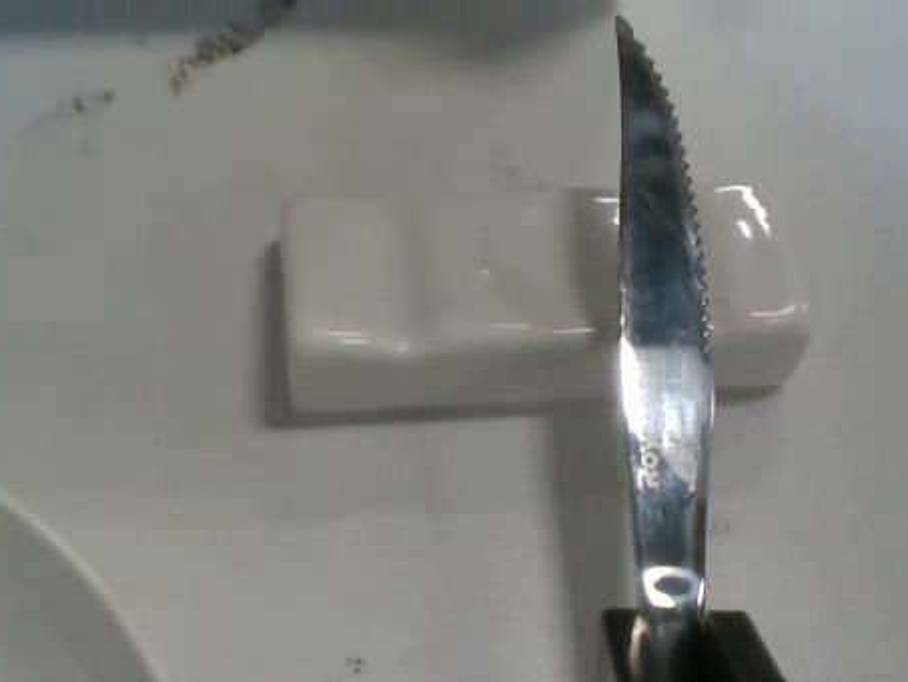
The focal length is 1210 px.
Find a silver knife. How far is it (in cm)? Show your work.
Location: (664, 350)
Endpoints: (620, 359), (710, 358)
Size in pixels = sqrt((710 - 620)^2 + (359 - 358)^2) = 90 px
Real size ≈ 1.4 cm
Depth = focal length * real size / size in pixels = 1210 * 1.4 / 90 = 18.8 cm
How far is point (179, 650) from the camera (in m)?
0.22
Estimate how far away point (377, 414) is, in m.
0.24
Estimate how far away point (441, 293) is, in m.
0.23
